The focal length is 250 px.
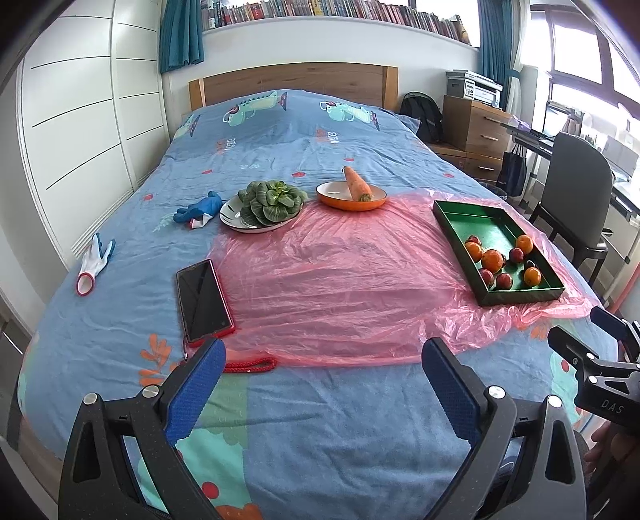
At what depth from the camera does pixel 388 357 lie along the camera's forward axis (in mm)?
273

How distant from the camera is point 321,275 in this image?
1.242ft

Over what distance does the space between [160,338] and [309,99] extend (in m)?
1.33

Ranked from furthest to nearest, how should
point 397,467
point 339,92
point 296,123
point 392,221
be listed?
1. point 339,92
2. point 296,123
3. point 392,221
4. point 397,467

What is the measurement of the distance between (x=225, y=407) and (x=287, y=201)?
38.1cm

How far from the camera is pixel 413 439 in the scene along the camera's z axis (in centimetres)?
19.9

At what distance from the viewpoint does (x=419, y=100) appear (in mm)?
1450

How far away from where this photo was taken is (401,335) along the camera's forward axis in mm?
291

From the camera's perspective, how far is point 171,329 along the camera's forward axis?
0.31 metres

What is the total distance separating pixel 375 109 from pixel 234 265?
1467 millimetres

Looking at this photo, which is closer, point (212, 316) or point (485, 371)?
point (485, 371)

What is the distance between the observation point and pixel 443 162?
2.963 ft

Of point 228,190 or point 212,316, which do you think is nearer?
point 212,316

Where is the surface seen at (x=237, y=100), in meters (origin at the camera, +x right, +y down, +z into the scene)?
(-0.496, -1.004, 1.135)

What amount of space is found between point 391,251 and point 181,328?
36.1 centimetres

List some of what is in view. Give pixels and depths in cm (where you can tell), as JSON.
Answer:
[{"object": "blue toy", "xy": [200, 210], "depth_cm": 48.1}, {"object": "grey chair", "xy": [576, 188]}, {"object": "pink plastic sheet", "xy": [340, 280], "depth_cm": 36.9}, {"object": "carrot", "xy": [357, 184], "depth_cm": 55.9}, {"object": "white glove", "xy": [94, 260]}, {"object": "red cord", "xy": [252, 364]}]

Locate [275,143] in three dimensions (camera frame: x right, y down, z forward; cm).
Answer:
(-21.4, -58.7, 102.1)

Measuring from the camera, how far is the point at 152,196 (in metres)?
0.68
